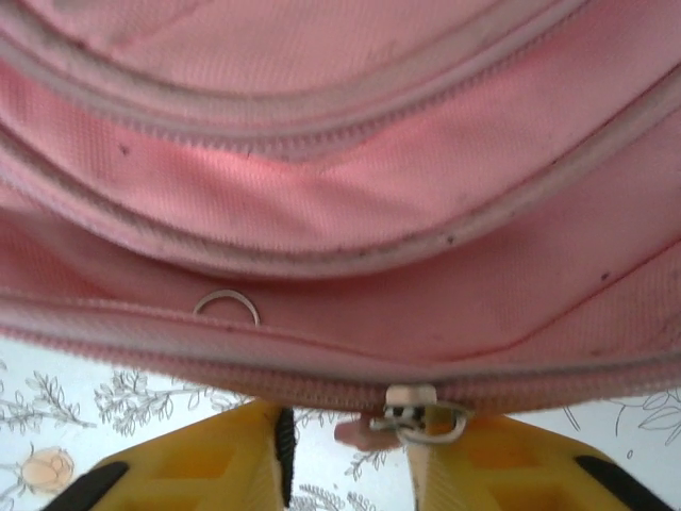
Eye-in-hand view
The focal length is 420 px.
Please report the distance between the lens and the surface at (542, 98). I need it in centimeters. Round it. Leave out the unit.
12
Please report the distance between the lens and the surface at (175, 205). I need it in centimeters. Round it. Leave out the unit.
12
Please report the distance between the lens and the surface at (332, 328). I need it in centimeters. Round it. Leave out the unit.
12
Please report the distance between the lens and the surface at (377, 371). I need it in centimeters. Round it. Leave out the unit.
8
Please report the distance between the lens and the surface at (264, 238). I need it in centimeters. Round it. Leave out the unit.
12
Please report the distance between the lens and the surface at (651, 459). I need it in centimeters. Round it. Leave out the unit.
16
